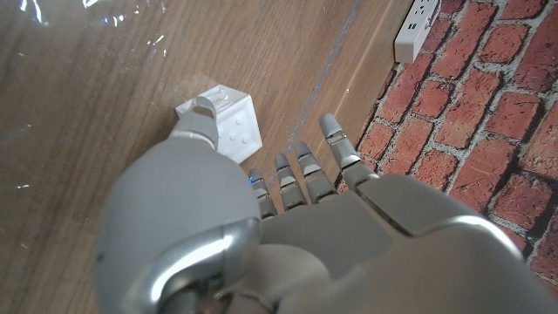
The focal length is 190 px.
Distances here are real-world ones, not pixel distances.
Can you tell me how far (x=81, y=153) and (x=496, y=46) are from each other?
0.74m

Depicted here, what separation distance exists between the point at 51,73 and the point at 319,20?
28.3cm

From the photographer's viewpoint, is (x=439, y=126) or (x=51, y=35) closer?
(x=51, y=35)

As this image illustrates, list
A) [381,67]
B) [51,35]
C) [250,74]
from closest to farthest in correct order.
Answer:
[51,35], [250,74], [381,67]

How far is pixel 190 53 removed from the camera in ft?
0.57

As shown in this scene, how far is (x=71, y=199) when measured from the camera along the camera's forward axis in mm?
151

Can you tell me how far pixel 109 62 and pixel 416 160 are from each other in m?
0.56

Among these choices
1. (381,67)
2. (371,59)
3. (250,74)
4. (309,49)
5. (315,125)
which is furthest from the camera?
(381,67)

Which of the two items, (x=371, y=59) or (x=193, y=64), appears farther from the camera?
(x=371, y=59)

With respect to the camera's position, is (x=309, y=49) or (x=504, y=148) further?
(x=504, y=148)

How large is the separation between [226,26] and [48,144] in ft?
0.53

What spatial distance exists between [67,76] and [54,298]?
173 mm

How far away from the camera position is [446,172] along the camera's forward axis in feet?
1.40

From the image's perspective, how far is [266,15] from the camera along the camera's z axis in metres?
0.21

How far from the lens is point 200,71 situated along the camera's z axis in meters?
0.18

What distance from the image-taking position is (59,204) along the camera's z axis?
14.7 cm

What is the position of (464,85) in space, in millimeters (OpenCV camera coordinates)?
(438, -161, 449)

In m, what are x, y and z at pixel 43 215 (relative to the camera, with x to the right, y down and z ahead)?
(-0.171, 0.036, 0.143)

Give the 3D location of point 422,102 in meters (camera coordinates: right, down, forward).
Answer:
(0.369, -0.136, 0.485)

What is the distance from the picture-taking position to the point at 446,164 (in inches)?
16.90

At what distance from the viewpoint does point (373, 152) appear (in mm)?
515

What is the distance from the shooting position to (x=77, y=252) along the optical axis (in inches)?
6.57

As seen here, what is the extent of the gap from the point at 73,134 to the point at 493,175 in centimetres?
63.2
